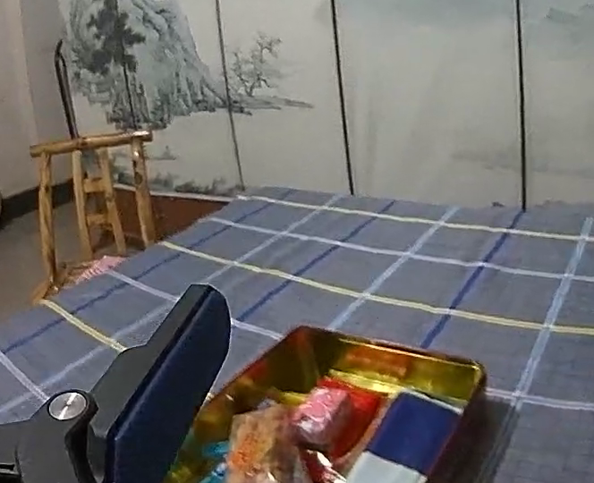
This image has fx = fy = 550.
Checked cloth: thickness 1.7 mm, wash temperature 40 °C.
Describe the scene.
An open tin with a shiny gold inside holds colorful wrapped items on a blue-grey checked cloth. A dark gripper finger reaches in from the lower left. Behind are a wooden frame like a stool or chair and panels painted with a misty landscape.
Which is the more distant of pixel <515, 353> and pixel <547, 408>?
Pixel <515, 353>.
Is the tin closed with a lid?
No, the tin is open.
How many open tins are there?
One tin
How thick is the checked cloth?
The checked cloth is 1.7 mm thick.
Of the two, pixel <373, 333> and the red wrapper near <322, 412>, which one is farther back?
Pixel <373, 333>.
